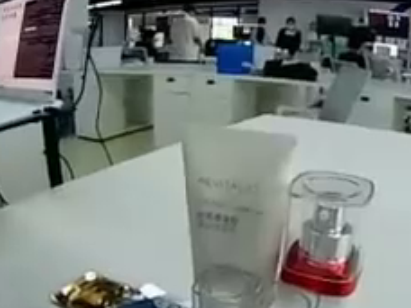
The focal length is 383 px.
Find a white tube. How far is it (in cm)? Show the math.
Position in the image: (237, 217)
Edge pixels: (187, 200), (288, 208)
Size in pixels = sqrt((288 - 187)^2 + (208 - 200)^2) = 101 px
True size: about 5.2 cm
Depth = focal length * true size / size in pixels = 383 * 5.2 / 101 = 19.7 cm
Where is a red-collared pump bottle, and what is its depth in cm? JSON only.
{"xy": [319, 267], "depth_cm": 17.2}
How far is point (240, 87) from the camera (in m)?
2.847
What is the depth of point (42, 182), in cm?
225.8
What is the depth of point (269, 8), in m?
4.934
